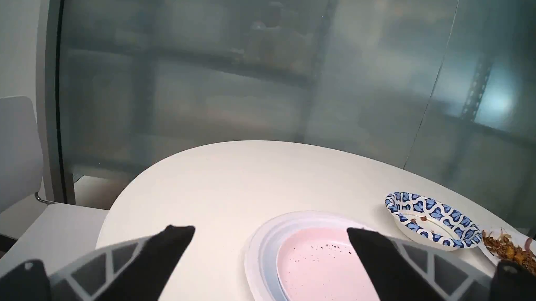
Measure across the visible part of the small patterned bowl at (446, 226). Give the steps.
Real size ≈ 17.0 cm
Edge pixels: (386, 205), (481, 241)
Size in pixels = √((481 − 386)² + (241 − 205)²) = 102 px
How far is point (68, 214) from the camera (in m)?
0.683
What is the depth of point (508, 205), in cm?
122.0
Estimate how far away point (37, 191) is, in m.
0.675
